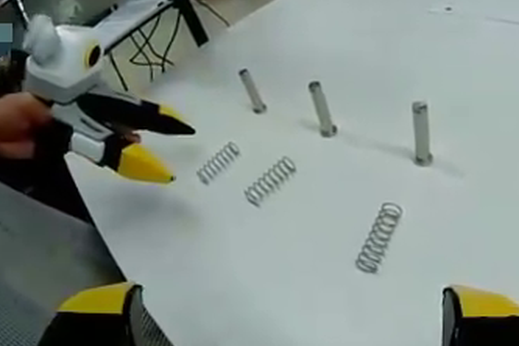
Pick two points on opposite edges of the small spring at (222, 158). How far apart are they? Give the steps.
True size ≈ 5.6 cm
Opposite edges: (200, 179), (236, 146)
Apparent size = √((236 − 200)² + (179 − 146)²) = 49 px
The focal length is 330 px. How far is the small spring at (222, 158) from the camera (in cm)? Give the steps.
Distance from the camera = focal length × true size ÷ apparent size = 330 × 5.6 ÷ 49 = 37.7 cm
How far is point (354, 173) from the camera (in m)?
0.28
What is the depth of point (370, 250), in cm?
22.4
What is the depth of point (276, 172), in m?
0.32
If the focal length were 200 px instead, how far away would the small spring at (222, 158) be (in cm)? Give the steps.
Distance from the camera = focal length × true size ÷ apparent size = 200 × 5.6 ÷ 49 = 22.9 cm
